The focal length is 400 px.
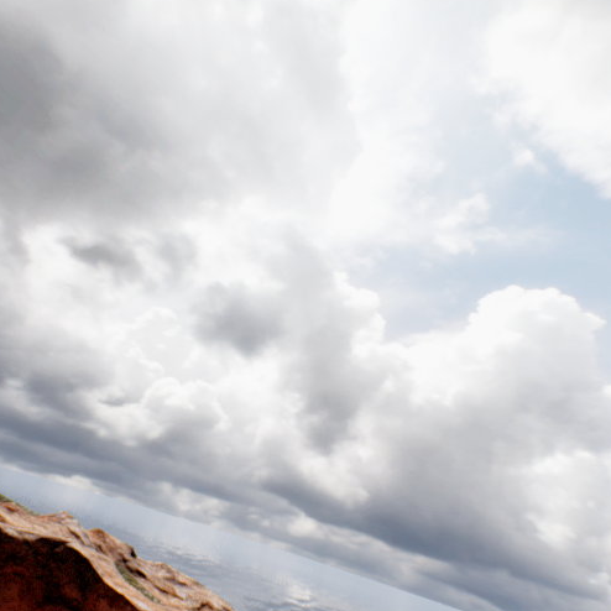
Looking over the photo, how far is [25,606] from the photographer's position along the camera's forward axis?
2348 centimetres

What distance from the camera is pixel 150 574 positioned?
43608mm

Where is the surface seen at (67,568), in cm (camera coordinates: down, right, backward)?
(1879, -1712, -2590)

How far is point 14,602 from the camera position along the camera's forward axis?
914 inches

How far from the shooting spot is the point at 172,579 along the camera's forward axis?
150ft

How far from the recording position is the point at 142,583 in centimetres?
4085

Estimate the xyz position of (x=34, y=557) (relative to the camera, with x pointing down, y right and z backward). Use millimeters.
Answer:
(17881, -19360, -25542)

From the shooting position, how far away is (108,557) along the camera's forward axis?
3865 centimetres

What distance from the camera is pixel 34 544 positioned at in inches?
1029

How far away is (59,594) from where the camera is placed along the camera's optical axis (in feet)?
82.1

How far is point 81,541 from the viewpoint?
1395 inches

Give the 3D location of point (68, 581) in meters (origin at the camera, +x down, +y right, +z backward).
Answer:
(19.44, -16.76, -25.47)
